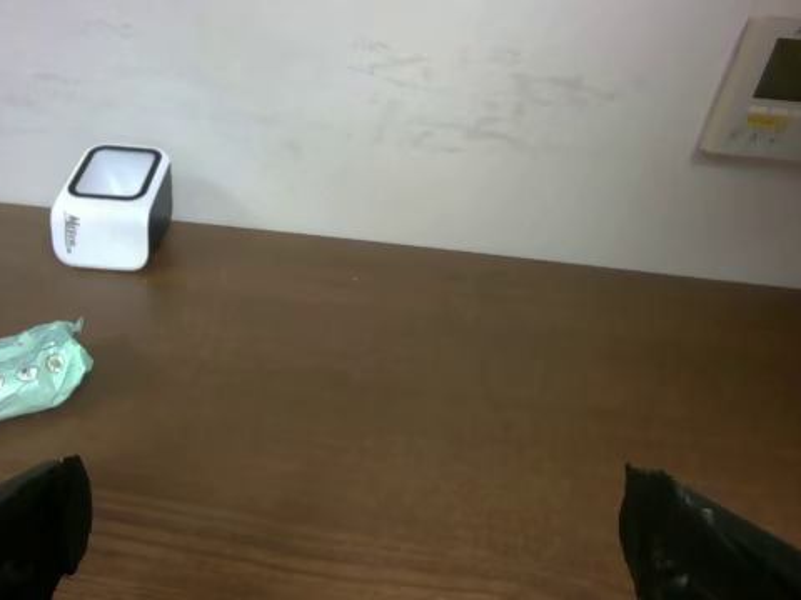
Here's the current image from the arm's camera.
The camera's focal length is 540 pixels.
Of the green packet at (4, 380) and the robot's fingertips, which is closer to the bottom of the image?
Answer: The robot's fingertips are nearer the bottom of the image than the green packet at (4, 380).
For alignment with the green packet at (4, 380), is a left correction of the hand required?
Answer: yes
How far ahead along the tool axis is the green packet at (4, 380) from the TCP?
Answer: Roughly 19.9cm ahead of the tips.
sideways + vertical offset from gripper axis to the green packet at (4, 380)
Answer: It's 20.4cm left and 10.7cm down in the gripper's frame.
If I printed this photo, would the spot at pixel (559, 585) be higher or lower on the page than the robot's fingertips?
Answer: The spot at pixel (559, 585) is lower in the photo.
